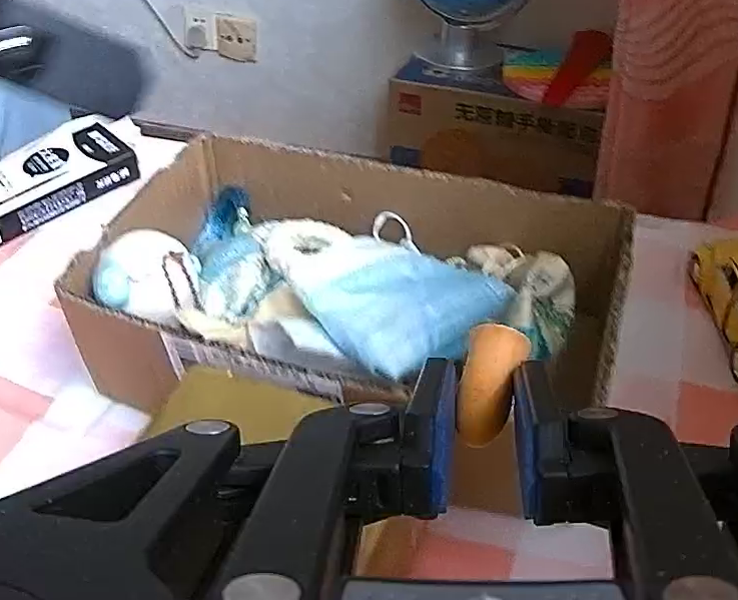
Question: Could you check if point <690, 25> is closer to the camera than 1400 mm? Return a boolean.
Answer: true

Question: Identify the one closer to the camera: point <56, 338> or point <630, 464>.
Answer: point <630, 464>

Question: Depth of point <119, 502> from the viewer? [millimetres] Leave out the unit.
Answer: 82

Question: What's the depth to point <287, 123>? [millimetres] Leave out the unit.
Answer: 1462

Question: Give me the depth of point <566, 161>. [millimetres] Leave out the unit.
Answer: 1024

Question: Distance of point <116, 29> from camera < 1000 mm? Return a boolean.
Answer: false

